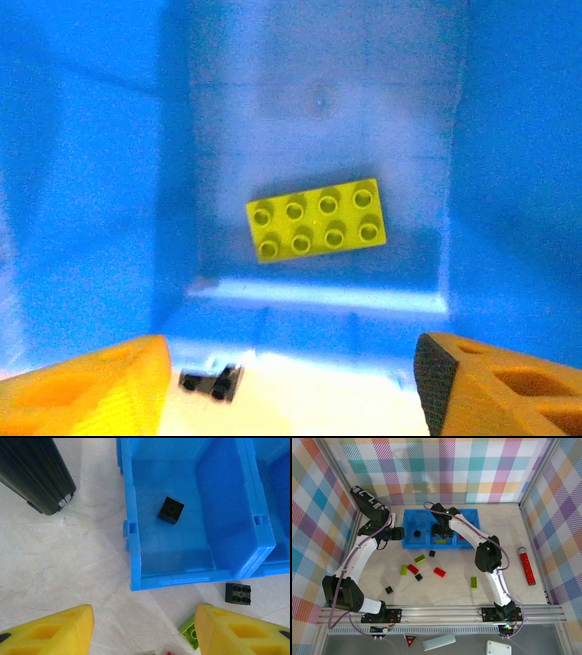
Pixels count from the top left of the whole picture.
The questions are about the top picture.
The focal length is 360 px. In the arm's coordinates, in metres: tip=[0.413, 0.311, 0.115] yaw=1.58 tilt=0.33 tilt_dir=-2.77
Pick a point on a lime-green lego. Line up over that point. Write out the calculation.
Lime-green lego: at (316, 219)
Spot straight below the gripper: (313, 260)
Gap right in the image ~ 0.001 m
Gap up in the image ~ 0.022 m
Image right, in the arm's axes = (cos(yaw), sin(yaw)) = (cos(1.58), sin(1.58)) = (-0.009, 1.000)
Image up, in the arm's axes = (-sin(yaw), cos(yaw)) = (-1.000, -0.009)
Move = gap right * image right + gap up * image up = 0.001 * (-0.009, 1.000) + 0.022 * (-1.000, -0.009) = (-0.022, 0.001) m
Target = tip + move = (0.413, 0.311) + (-0.022, 0.001) = (0.391, 0.312) m
Length of the move = sqrt((-0.022)**2 + 0.001**2) = 0.022 m
Lined up before the move (within 0.02 m)? 0.022 >= 0.02, so no
